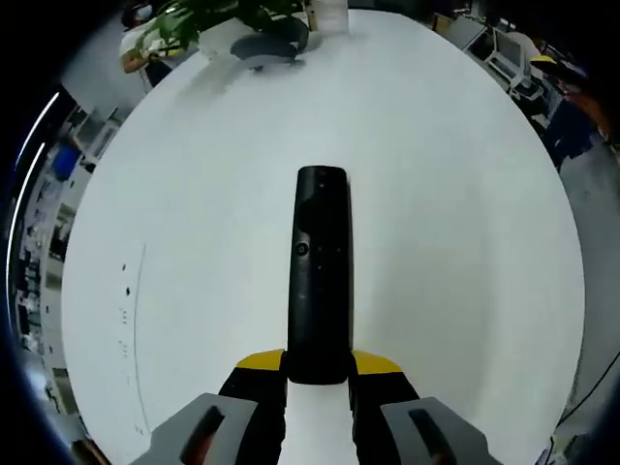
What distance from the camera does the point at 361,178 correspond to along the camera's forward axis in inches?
6.32

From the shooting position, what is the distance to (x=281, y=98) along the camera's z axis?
209 mm

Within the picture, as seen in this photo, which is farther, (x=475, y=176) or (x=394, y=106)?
(x=394, y=106)

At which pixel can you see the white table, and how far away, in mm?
(194, 242), 165 mm

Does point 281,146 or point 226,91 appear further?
point 226,91

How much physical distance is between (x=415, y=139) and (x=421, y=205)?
0.077m

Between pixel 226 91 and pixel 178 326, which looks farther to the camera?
pixel 226 91

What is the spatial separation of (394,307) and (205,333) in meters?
0.150

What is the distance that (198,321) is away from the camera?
14.5cm

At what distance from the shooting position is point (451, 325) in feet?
0.398

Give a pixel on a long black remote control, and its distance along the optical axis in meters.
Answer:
(319, 273), 0.122 meters

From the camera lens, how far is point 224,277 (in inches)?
5.99

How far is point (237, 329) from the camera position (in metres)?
0.139

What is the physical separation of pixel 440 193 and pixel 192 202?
0.775ft

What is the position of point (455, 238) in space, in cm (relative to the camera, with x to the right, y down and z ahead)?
(10.8, -0.7, 13.8)

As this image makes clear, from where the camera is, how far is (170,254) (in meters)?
0.166

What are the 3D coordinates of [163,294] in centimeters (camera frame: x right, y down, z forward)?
(-15.5, 4.5, 15.6)

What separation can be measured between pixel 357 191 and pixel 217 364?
183 millimetres

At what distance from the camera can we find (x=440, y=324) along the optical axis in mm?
123
